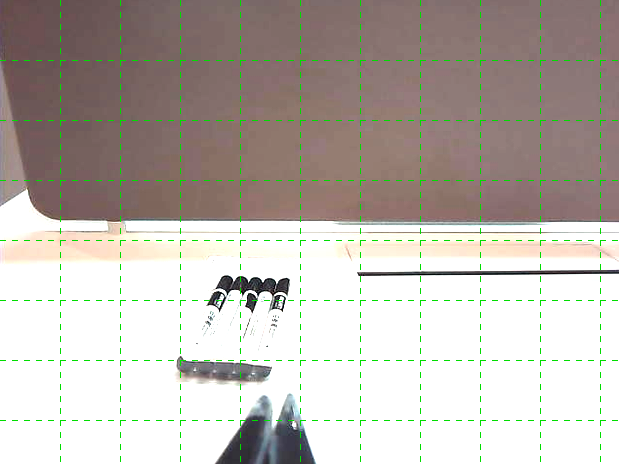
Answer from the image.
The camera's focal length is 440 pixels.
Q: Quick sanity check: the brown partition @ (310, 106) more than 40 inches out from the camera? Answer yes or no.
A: No.
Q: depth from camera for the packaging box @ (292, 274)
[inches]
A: 19.5 inches or so.
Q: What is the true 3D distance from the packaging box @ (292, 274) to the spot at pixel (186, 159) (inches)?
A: ~8.4 inches
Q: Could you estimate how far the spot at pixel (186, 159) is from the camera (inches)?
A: Close to 22.7 inches.
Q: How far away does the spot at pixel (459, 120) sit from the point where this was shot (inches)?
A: Close to 22.9 inches.
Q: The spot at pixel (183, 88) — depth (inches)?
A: 21.1 inches.
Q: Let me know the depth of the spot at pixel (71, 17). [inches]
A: It's roughly 19.4 inches from the lens.
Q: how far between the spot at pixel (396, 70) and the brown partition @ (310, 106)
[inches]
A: It comes to 4.5 inches.
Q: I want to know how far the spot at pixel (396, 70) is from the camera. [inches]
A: About 21.5 inches from the camera.
